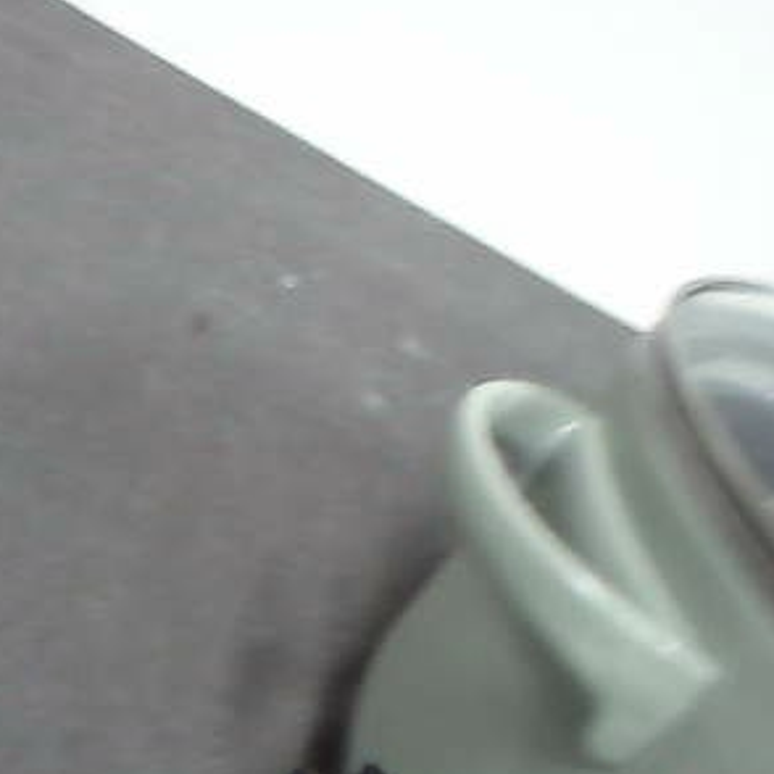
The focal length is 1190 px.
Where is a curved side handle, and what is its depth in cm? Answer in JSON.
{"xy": [619, 641], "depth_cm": 18.6}
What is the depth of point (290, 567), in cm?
37.7
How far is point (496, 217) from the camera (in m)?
0.739
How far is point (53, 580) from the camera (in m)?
0.318
